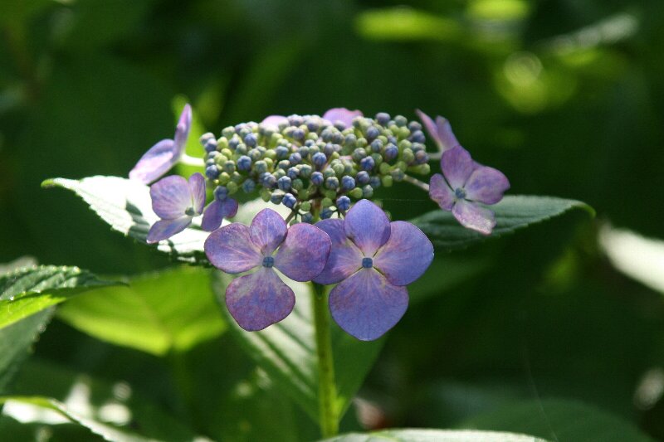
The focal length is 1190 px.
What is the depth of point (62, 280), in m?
0.281
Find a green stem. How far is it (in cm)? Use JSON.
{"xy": [324, 364], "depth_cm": 31.1}
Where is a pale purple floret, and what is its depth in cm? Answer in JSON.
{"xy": [372, 268], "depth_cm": 27.6}
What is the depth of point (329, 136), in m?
0.295
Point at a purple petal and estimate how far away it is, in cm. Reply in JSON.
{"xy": [368, 304], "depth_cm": 27.2}
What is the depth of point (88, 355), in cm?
43.0
